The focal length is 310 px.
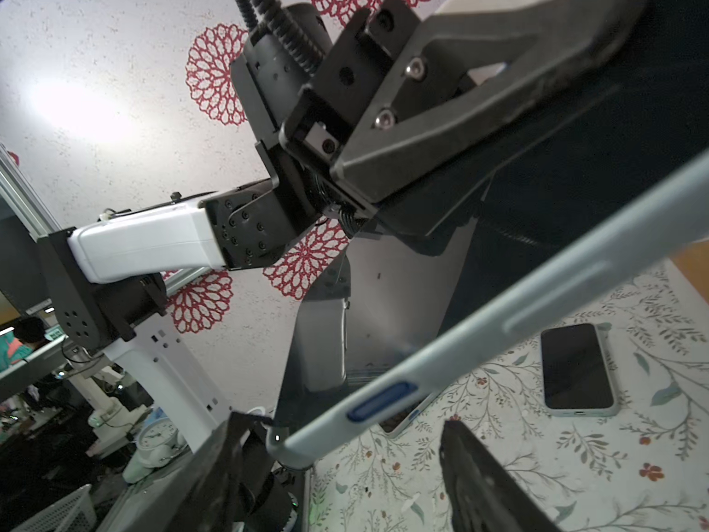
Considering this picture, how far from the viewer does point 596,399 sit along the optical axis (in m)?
0.375

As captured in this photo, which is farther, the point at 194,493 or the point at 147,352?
the point at 147,352

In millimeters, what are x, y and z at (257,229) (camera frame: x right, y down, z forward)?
(-71, -25, 223)

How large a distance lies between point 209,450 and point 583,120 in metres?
0.112

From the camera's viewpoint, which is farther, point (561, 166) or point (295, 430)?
point (295, 430)

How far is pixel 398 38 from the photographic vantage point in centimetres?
12.3

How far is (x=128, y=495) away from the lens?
766 millimetres

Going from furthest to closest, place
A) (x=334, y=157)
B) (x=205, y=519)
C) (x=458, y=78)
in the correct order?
(x=334, y=157) > (x=458, y=78) > (x=205, y=519)

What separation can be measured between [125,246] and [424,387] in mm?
315

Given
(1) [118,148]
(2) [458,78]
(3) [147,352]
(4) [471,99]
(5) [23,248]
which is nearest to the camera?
(4) [471,99]

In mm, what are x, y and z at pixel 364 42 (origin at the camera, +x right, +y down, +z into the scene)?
(4, -84, 124)

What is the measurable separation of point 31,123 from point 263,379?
0.694 m

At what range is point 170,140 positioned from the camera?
61.9 cm

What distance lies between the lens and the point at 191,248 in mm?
258

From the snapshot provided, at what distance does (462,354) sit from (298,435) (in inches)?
2.15

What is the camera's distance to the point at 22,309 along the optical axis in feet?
2.324

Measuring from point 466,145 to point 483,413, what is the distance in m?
0.449

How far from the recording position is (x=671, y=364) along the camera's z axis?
1.233 feet

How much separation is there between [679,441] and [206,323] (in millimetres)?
775

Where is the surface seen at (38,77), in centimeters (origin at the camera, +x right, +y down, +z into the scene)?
(-61.4, -34.1, 57.0)

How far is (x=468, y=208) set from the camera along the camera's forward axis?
8.5 cm

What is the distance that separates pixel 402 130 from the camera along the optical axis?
4.09 inches

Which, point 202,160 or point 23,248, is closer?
point 202,160
